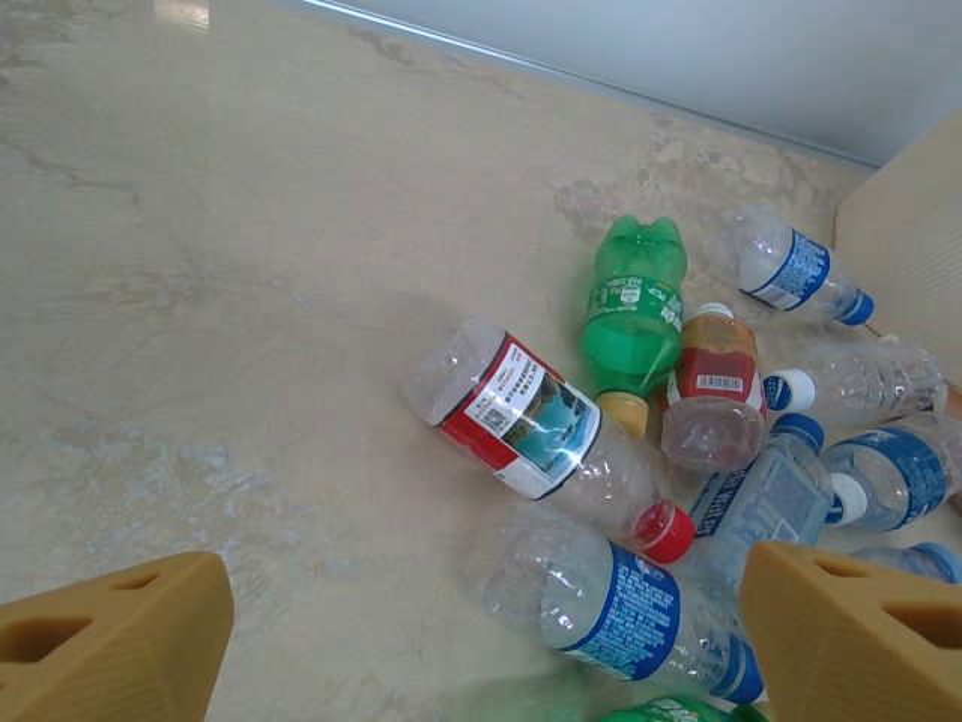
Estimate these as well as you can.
Q1. Which way and how far, horizontally and vertically, to line the fingers up with the blue label @ (629, 640) in centimetres?
A1. right by 6.7 cm / down by 15.6 cm

Q2. How far left/right must the TCP travel to sit in line with the green bottle @ (633, 322) in centimetres?
A2. right by 9.2 cm

Q3. What depth would a depth sensor at the camera report for the blue label @ (629, 640) in centimetres?
A3. 26.0 cm

